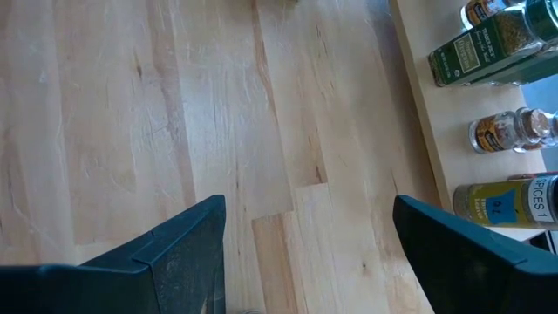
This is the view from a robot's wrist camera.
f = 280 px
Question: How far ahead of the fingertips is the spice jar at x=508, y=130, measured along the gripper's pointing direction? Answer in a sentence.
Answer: The remaining forward travel before the fingers are even with the spice jar at x=508, y=130 is 0.186 metres.

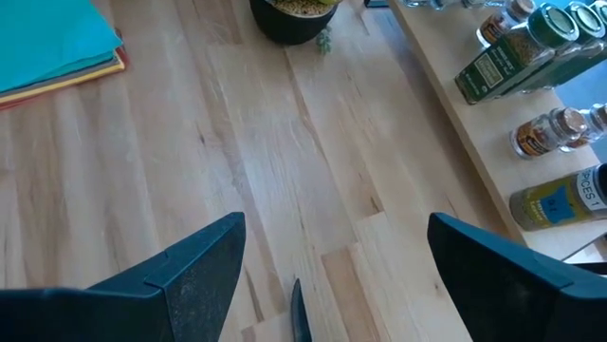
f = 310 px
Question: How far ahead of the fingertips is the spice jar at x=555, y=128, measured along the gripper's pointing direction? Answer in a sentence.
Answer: The remaining forward travel before the fingers are even with the spice jar at x=555, y=128 is 0.221 metres.

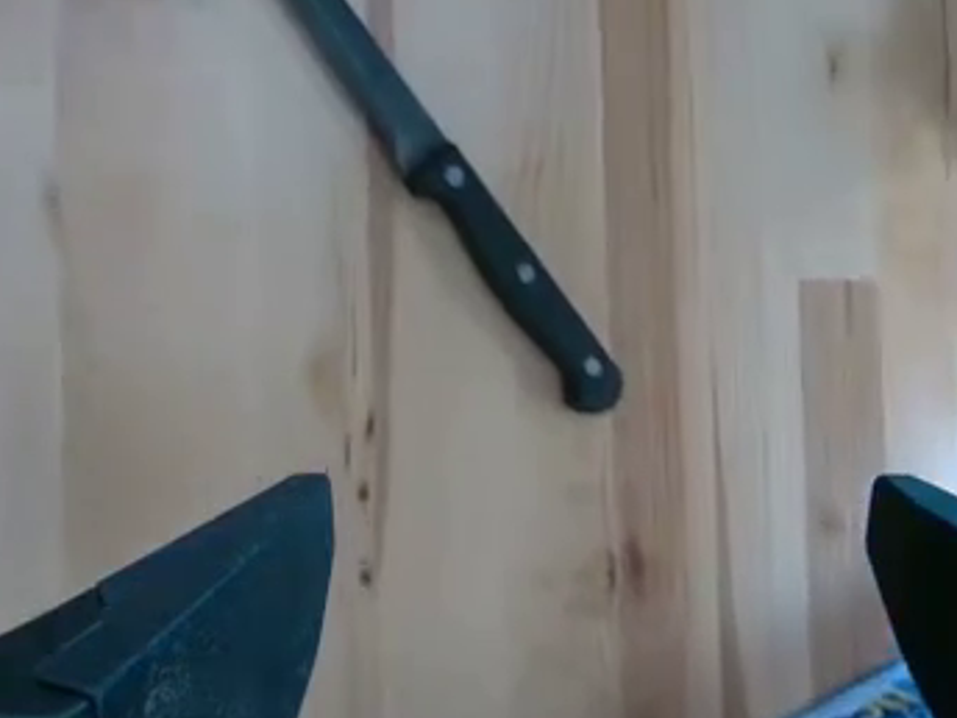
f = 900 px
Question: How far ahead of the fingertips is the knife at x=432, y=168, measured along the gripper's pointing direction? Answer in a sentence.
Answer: The remaining forward travel before the fingers are even with the knife at x=432, y=168 is 0.194 metres.

